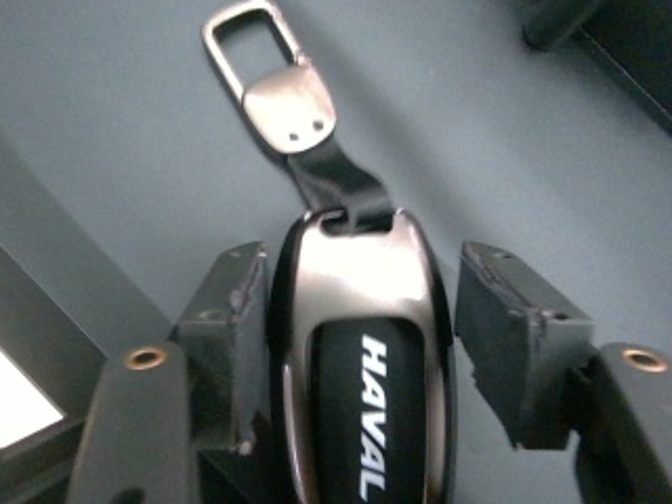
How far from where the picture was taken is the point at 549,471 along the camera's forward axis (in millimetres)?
114

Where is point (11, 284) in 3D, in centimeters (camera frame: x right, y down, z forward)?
(-8.1, 0.8, 11.2)

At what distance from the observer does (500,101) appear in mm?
124

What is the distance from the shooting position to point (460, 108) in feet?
0.40

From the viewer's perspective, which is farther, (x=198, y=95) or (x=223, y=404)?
(x=198, y=95)

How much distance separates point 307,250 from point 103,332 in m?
0.06

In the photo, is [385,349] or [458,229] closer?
[385,349]

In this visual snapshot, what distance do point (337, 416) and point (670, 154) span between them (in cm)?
11.6

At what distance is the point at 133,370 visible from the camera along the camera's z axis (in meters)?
0.06

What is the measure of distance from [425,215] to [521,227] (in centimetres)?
2.6

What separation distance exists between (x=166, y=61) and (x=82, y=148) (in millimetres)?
31

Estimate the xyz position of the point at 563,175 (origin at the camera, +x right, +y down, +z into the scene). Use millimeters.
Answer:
(61, -21, 124)

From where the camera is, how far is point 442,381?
85 millimetres

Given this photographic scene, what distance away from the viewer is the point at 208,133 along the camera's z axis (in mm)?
118

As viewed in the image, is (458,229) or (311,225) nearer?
(311,225)

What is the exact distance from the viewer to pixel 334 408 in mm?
84

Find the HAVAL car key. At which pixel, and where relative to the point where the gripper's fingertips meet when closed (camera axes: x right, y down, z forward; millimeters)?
[364, 368], offset (-1, 15, -28)

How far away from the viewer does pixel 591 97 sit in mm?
126
